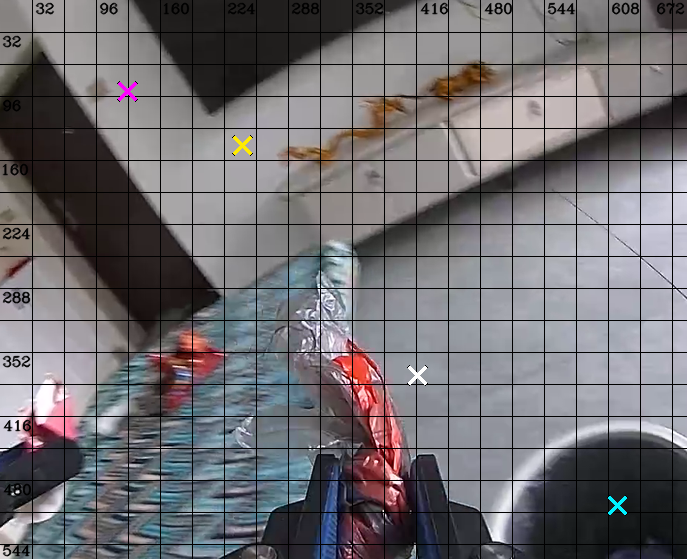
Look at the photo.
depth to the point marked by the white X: 108 cm
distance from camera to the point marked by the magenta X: 171 cm
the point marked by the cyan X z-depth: 43 cm
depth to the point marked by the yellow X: 181 cm
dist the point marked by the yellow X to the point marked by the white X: 124 cm
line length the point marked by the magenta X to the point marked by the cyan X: 212 cm
